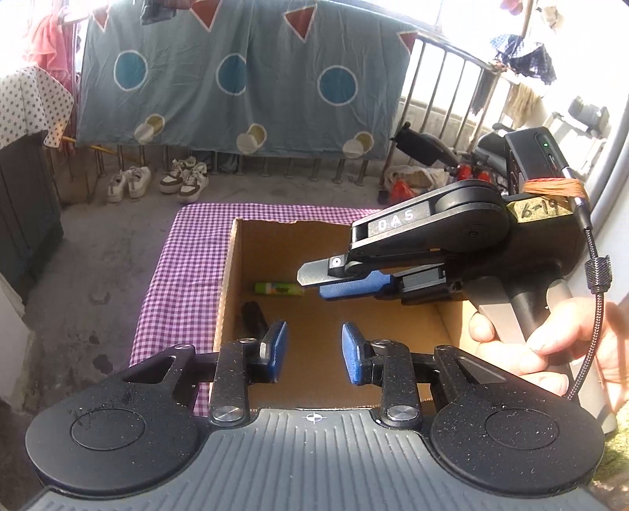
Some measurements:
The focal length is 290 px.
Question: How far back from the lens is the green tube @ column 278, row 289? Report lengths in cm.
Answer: 36.5

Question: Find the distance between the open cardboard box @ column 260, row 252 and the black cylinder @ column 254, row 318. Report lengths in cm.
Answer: 7.8

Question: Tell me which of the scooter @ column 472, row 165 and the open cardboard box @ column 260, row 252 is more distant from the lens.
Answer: scooter

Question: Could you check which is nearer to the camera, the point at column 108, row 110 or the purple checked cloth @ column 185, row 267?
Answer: purple checked cloth @ column 185, row 267

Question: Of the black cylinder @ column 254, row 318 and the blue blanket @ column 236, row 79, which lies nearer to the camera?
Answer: black cylinder

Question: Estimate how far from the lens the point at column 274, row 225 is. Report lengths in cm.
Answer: 32.1

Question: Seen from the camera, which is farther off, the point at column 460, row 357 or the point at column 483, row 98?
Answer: point at column 483, row 98

